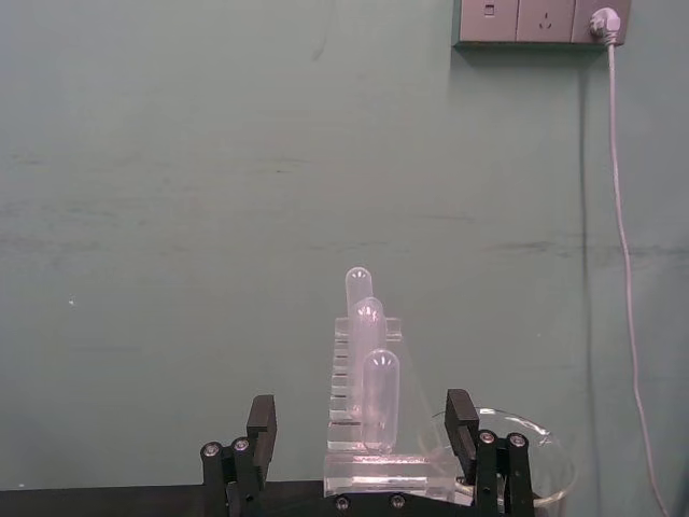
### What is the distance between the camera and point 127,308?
About 28 inches.

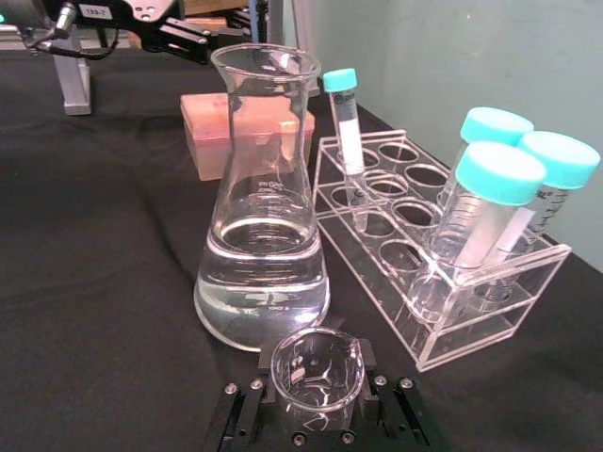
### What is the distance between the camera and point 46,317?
About 9 inches.

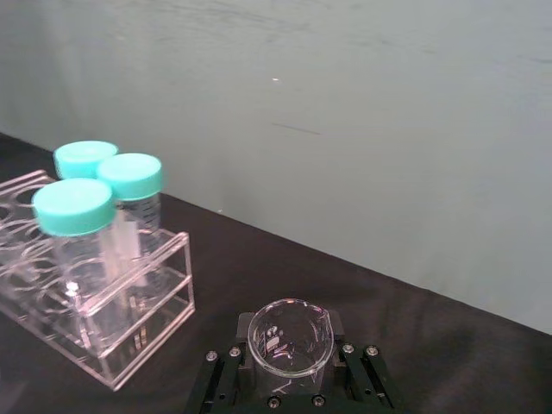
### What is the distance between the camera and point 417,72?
About 21 inches.

